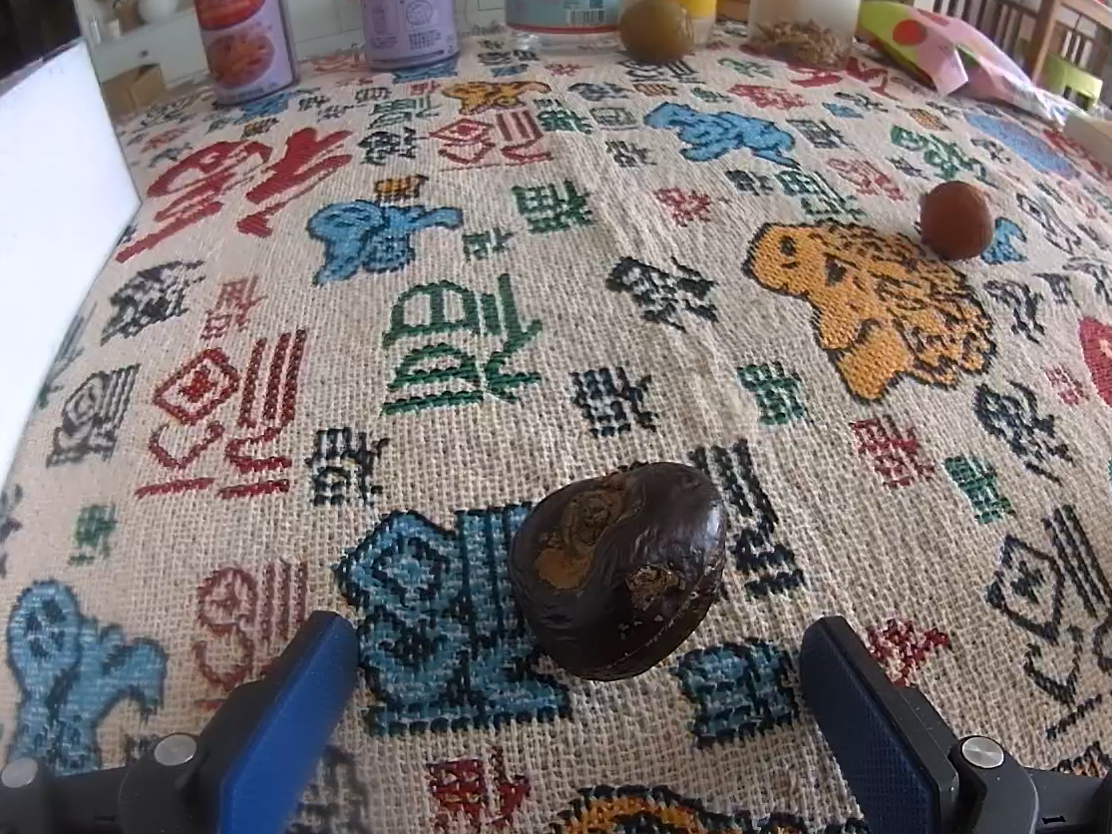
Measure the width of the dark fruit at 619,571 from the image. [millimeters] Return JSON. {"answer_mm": 39}
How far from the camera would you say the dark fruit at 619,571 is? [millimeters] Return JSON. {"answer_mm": 95}
